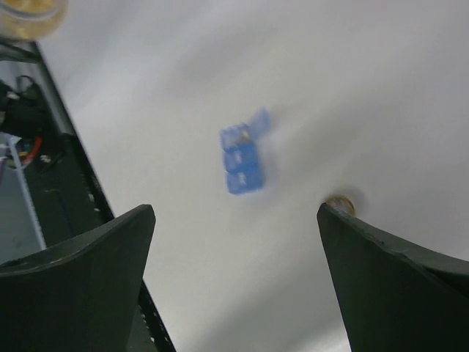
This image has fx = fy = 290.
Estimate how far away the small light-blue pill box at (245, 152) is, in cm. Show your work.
Actual span: about 9.3 cm
Edges: (245, 123), (245, 193)
Apparent span = 193 - 123 = 70 px
Depth = focal length * actual span / apparent span = 290 * 9.3 / 70 = 38.5 cm
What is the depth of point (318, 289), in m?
0.31
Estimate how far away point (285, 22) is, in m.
0.40
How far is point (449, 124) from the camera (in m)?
0.30
